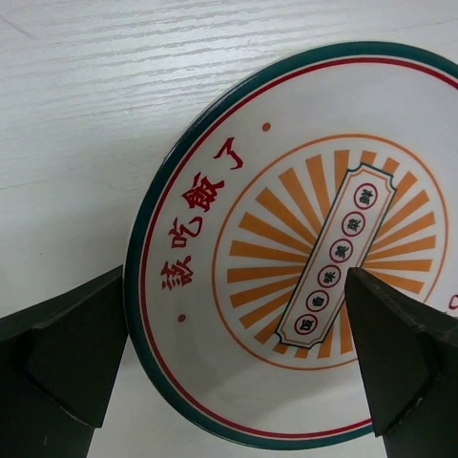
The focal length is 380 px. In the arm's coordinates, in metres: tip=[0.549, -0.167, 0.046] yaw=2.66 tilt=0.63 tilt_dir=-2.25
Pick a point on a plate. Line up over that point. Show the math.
Plate: at (337, 172)
Going straight down, the gripper lands at: (236, 262)
Offset right in the image ≈ 0.044 m
Offset up in the image ≈ 0.038 m
Image right, in the arm's axes = (cos(yaw), sin(yaw)) = (cos(2.66), sin(2.66)) = (-0.886, 0.463)
Image up, in the arm's axes = (-sin(yaw), cos(yaw)) = (-0.463, -0.886)
Move = offset right × image right + offset up × image up = 0.044 × (-0.886, 0.463) + 0.038 × (-0.463, -0.886) = (-0.057, -0.013) m
Goal = tip + move = (0.549, -0.167) + (-0.057, -0.013) = (0.492, -0.180) m
Length of the move = √((-0.057)² + (-0.013)²) = 0.058 m
Already lined up (within 0.02 m)? 0.058 ≥ 0.02, so no
